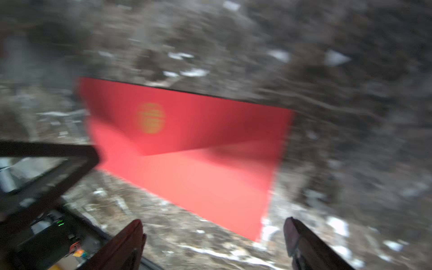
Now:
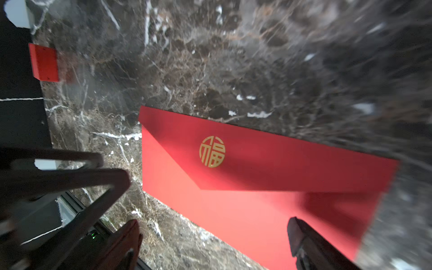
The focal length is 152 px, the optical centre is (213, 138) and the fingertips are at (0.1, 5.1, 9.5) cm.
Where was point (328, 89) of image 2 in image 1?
[252, 39]
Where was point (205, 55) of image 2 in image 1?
[139, 10]
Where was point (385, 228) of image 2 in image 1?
[297, 165]
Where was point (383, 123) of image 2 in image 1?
[297, 70]
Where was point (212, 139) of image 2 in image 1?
[151, 106]
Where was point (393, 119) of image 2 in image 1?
[303, 65]
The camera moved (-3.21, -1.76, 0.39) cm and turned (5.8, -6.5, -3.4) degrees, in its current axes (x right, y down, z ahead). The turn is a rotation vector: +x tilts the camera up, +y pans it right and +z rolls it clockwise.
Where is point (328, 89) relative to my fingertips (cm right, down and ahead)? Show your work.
In image 1: (252, 39)
Lens distortion: small
With the camera's turn undone = (252, 39) rotated by (-5.8, 6.5, 3.4) degrees = (273, 59)
Disparity in x = 273 - 328 = -55 px
Pixels from centre = 273 - 213 = 60 px
Depth = (focal length * move right - pixels from centre * move ahead) / disparity = (152 * (-3.21) - 60 * 0.39) / (-55) = (-487.92 - 23.4) / (-55) = -511.32 / (-55) = 9.3 cm
Right of the camera ≈ 7.1 cm
Down from the camera ≈ -2.8 cm
From the fingertips = (right, down, depth) - fingertips = (7.1, -2.8, 9.3) - (0.1, 5.1, 9.5) = (7.0, -7.9, -0.2) cm
Between the fingers? no
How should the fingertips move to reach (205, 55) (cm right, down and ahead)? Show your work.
In image 1: (139, 10)
Lens distortion: small
With the camera's turn undone = (139, 10) rotated by (-5.8, 6.5, 3.4) degrees = (170, 36)
Disparity in x = 170 - 205 = -35 px
Pixels from centre = 170 - 213 = -43 px
Depth = (focal length * move right - pixels from centre * move ahead) / disparity = (152 * (-3.21) - (-43) * 0.39) / (-35) = (-487.92 - (-16.77)) / (-35) = -471.15 / (-35) = 13.5 cm
Right of the camera ≈ -0.7 cm
Down from the camera ≈ -7.0 cm
From the fingertips = (right, down, depth) - fingertips = (-0.7, -7.0, 13.5) - (0.1, 5.1, 9.5) = (-0.8, -12.1, 4.0) cm
Between the fingers? no
